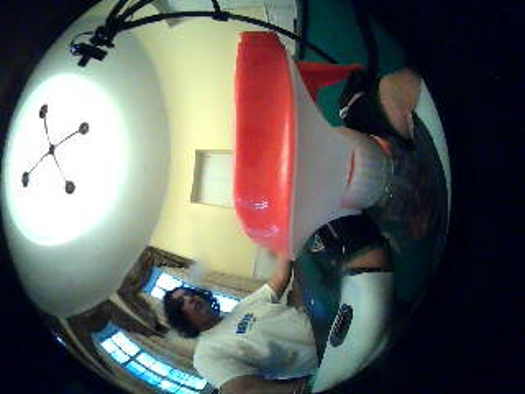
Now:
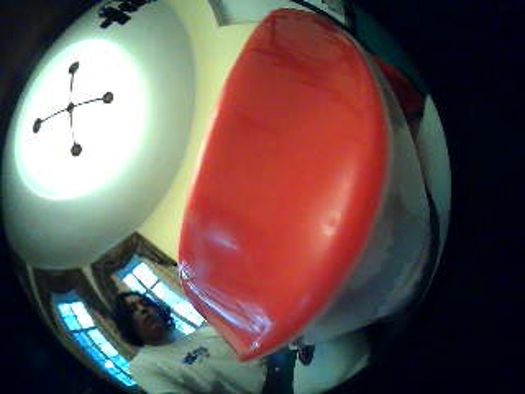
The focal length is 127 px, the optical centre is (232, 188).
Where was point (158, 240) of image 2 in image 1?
[171, 245]
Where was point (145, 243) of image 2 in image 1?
[160, 253]
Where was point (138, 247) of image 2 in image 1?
[155, 259]
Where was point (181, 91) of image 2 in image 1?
[150, 99]
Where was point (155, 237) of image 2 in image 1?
[167, 244]
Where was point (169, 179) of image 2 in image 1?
[163, 186]
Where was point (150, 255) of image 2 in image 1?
[168, 262]
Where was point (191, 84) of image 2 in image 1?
[157, 89]
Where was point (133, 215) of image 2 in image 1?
[141, 231]
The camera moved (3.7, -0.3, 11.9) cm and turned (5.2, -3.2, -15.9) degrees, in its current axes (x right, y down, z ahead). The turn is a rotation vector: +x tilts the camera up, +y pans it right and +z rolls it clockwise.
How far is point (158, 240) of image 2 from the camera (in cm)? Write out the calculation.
Same point in image 1: (171, 245)
Lens distortion: too large to triangulate
Estimated depth ≈ 265.5 cm
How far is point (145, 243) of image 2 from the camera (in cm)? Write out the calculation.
Same point in image 1: (160, 253)
Lens distortion: too large to triangulate
Estimated depth ≈ 237.0 cm
